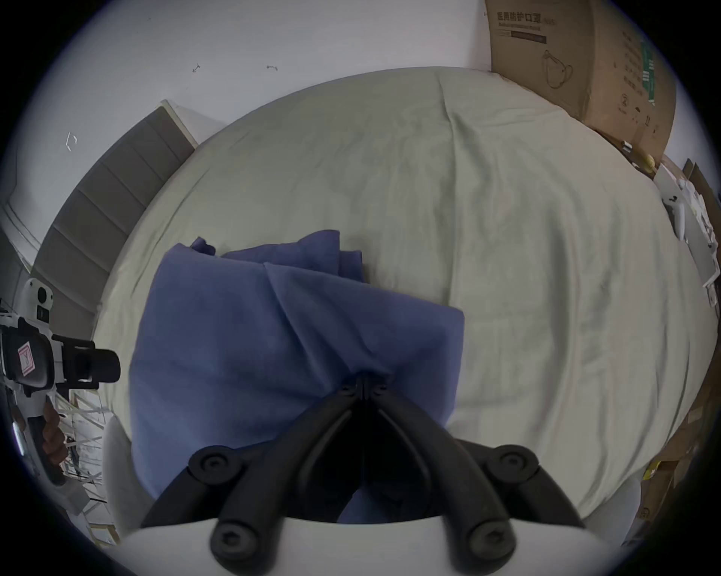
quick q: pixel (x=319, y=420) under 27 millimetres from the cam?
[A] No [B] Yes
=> A
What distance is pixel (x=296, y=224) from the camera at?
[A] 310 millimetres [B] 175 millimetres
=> B
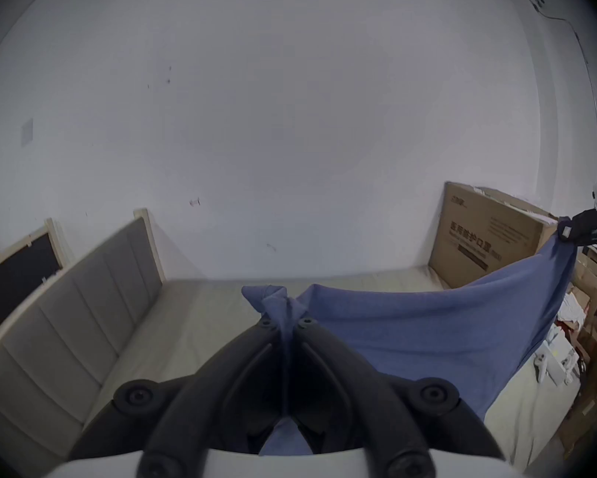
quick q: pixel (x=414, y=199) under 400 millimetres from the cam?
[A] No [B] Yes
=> A
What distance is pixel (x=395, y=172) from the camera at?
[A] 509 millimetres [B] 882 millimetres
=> B
